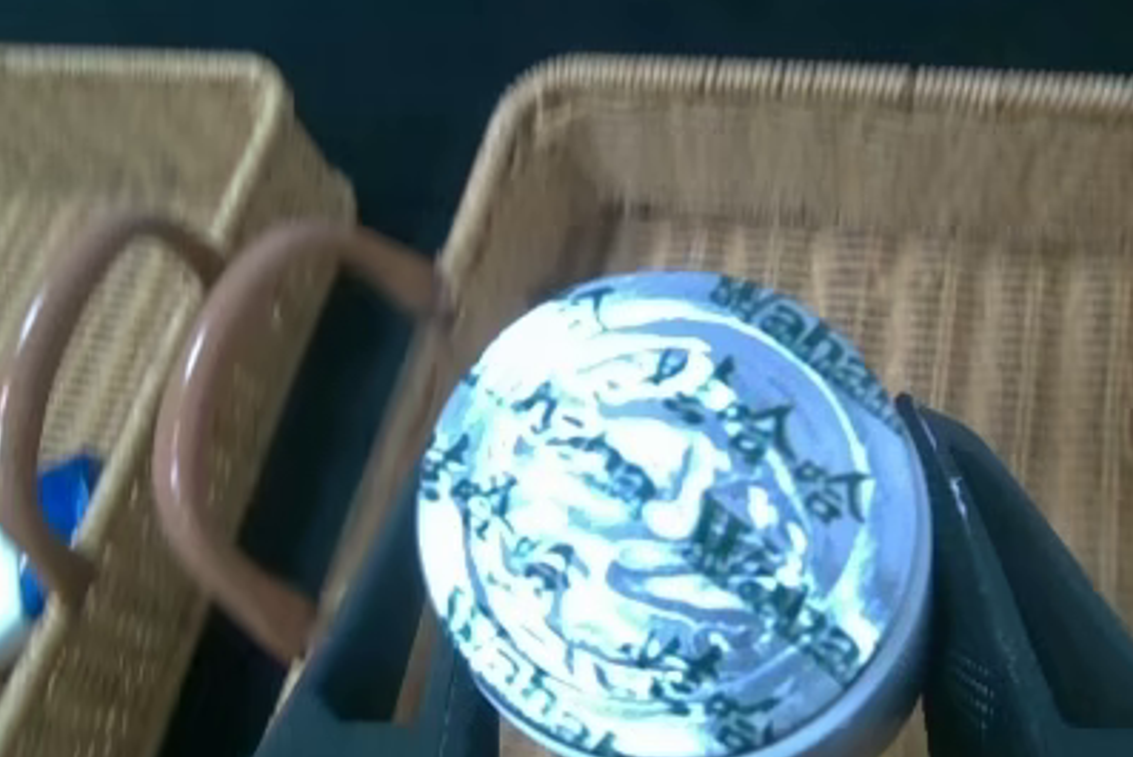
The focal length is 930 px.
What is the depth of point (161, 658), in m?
0.306
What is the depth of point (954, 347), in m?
0.316
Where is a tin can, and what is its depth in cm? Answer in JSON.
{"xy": [677, 527], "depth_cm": 8.5}
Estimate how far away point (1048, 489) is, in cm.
29.1
